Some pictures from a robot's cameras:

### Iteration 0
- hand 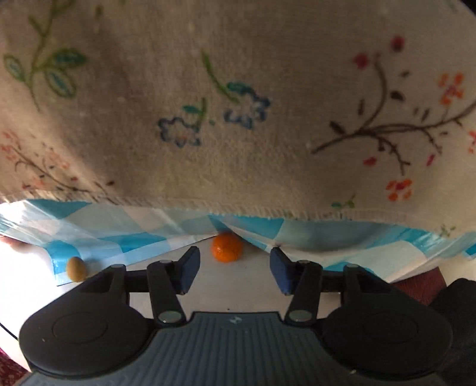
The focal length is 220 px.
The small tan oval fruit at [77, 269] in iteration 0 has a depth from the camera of 19 cm.
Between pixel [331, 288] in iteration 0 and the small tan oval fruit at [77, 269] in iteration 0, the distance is 24 cm.

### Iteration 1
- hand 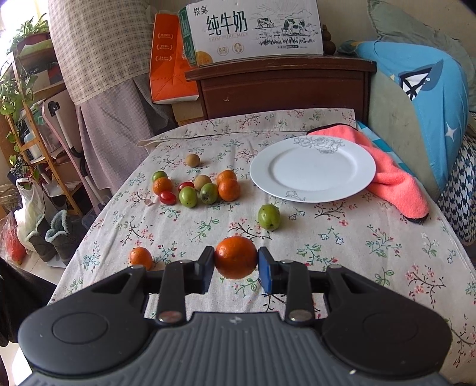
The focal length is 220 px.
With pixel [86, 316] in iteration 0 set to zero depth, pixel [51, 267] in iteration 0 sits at 15 cm.

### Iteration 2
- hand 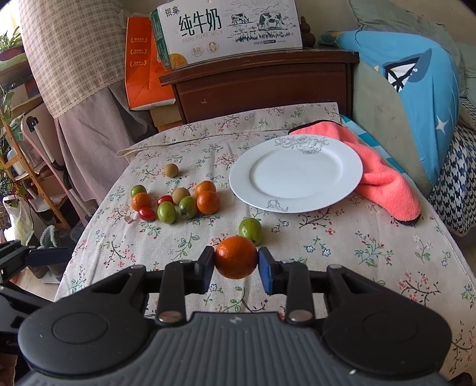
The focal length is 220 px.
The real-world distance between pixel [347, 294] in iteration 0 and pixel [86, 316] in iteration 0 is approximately 8 cm.
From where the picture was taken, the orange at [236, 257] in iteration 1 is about 13 cm away.
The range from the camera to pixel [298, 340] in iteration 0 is 5 cm.
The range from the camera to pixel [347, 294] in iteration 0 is 7 cm.
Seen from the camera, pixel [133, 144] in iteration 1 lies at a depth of 69 cm.
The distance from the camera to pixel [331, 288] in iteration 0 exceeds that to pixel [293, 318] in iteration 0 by 3 cm.
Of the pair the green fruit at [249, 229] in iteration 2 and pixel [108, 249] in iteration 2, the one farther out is pixel [108, 249] in iteration 2.
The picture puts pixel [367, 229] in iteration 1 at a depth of 23 cm.
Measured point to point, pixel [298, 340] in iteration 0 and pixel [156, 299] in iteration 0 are 5 cm apart.
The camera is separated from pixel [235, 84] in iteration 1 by 51 cm.
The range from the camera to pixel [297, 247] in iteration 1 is 23 cm.
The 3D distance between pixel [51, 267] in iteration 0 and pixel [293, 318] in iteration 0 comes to 28 cm.
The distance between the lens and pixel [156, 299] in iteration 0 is 6 cm.
